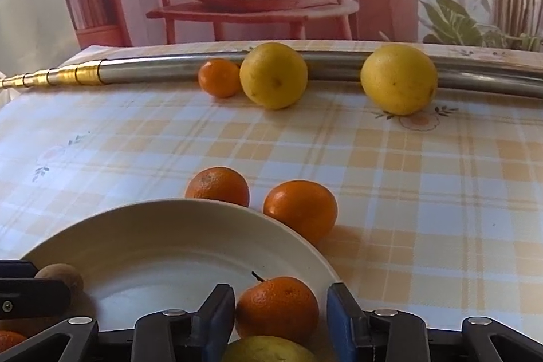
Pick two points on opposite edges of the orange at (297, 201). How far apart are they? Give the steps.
Real size ≈ 3.6 cm
Edge pixels: (275, 187), (333, 224)
Size in pixels = √((333 - 275)² + (224 - 187)²) = 69 px
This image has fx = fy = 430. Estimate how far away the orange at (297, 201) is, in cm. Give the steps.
Distance = focal length × real size / size in pixels = 430 × 3.6 / 69 = 22.4 cm
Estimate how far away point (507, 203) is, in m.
0.23
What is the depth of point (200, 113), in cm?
36.9
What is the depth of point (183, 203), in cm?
22.7
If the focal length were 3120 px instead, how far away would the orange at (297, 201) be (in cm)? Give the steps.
Distance = focal length × real size / size in pixels = 3120 × 3.6 / 69 = 162.8 cm
